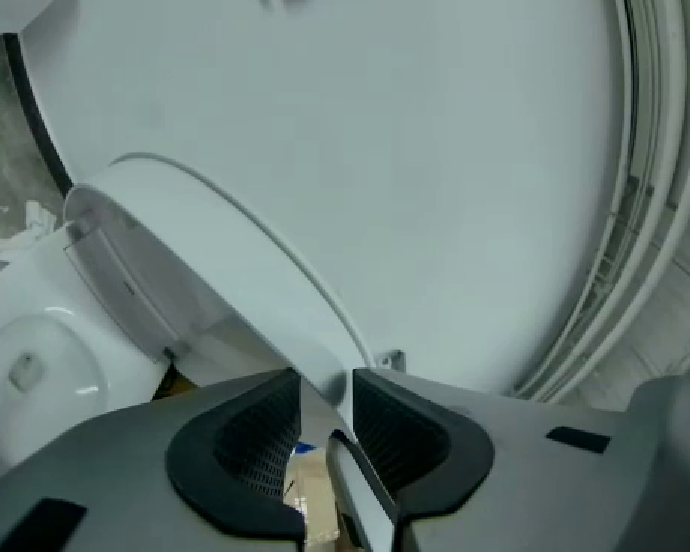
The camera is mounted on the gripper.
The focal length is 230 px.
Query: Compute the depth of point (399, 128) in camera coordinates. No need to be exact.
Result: Around 59 cm.
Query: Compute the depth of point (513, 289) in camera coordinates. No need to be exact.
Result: Around 120 cm.
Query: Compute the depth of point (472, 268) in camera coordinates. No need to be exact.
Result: Around 101 cm.
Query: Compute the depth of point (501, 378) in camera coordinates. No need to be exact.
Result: Around 217 cm.
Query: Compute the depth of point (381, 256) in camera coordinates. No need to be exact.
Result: Around 87 cm.
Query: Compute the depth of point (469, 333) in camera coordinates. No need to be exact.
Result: Around 137 cm.
